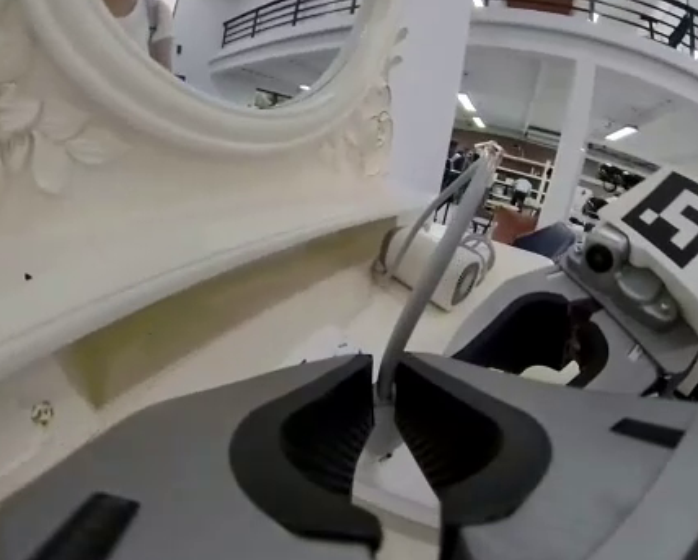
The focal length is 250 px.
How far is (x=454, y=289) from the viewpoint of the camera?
0.248 metres

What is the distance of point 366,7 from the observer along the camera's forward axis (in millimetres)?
264

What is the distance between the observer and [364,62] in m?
0.299

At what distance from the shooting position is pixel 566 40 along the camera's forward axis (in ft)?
3.894

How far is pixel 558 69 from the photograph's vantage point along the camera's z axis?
160.3cm

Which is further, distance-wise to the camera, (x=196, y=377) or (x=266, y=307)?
(x=266, y=307)

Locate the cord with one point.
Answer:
(424, 280)

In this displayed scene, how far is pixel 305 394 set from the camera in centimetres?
7.4

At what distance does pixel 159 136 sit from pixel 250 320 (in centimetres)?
17.9

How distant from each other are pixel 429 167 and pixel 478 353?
81.1 centimetres

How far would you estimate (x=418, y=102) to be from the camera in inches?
20.11

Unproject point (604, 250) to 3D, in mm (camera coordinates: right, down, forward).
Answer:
(141, -9, 94)

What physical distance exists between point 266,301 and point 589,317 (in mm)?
267

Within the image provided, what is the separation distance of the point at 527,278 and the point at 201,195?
0.294 meters

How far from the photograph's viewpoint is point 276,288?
0.274 meters

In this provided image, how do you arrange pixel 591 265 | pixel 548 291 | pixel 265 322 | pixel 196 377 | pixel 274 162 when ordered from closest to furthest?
pixel 591 265 → pixel 548 291 → pixel 196 377 → pixel 265 322 → pixel 274 162

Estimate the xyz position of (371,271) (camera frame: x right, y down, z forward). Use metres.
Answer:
(0.030, -0.011, 0.337)

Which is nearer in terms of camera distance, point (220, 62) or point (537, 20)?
point (537, 20)
